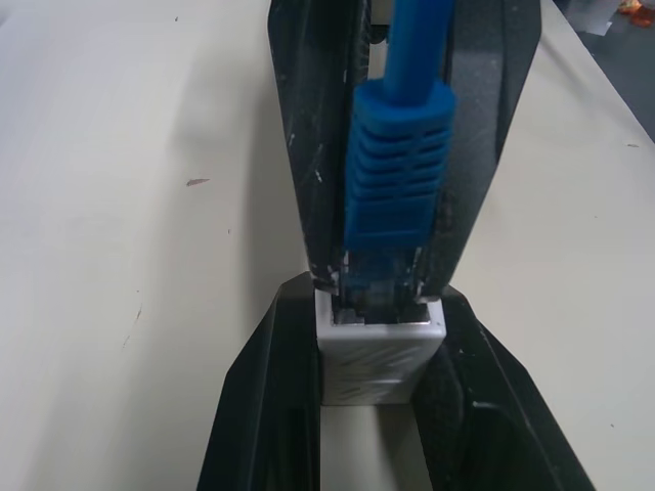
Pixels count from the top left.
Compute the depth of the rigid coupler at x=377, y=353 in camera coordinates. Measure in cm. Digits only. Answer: 6.8
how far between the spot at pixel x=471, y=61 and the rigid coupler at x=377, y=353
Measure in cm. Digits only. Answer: 4.7
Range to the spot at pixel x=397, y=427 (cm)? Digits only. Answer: 8.5
